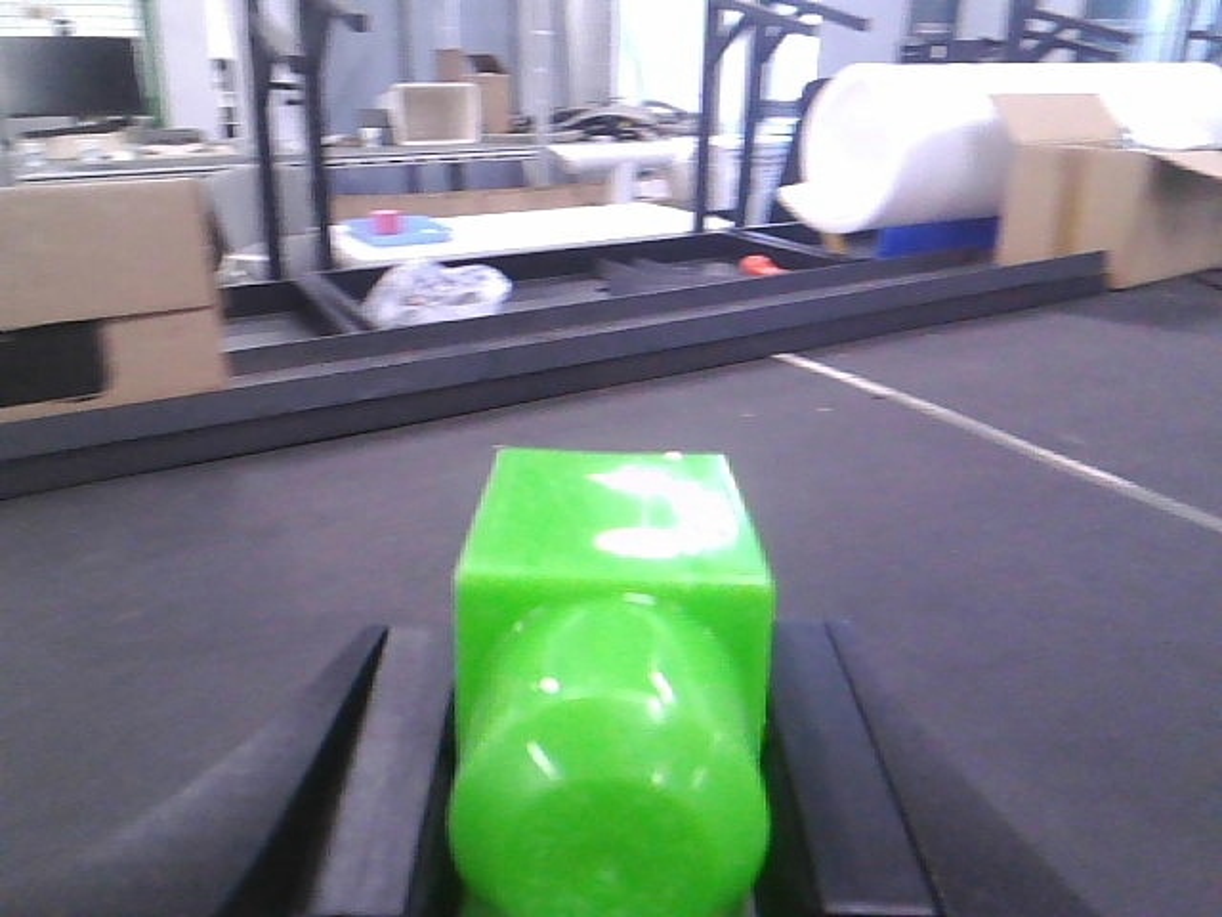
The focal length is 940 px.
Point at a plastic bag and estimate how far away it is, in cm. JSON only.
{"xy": [422, 291], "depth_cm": 171.2}
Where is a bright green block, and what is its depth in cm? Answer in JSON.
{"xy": [613, 583], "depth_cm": 9.5}
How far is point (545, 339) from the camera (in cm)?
108.9
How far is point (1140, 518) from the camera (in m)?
0.832
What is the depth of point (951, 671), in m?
0.632
